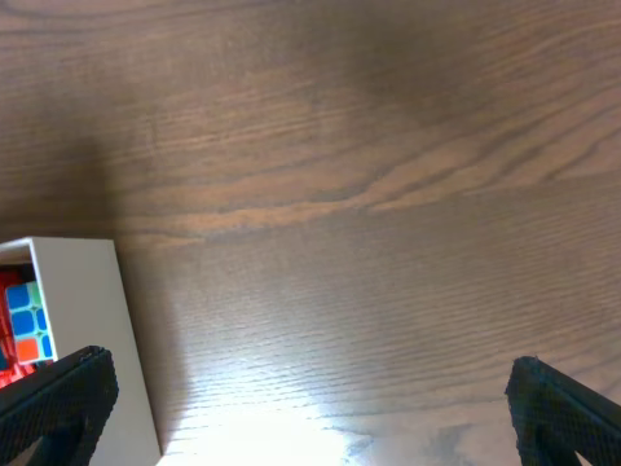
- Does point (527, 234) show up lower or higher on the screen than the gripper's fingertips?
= higher
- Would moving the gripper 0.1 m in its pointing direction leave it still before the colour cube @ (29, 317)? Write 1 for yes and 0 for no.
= 1
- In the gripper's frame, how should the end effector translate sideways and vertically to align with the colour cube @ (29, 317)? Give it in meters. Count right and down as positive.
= -0.199, 0.107
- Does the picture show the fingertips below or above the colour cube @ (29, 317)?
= below
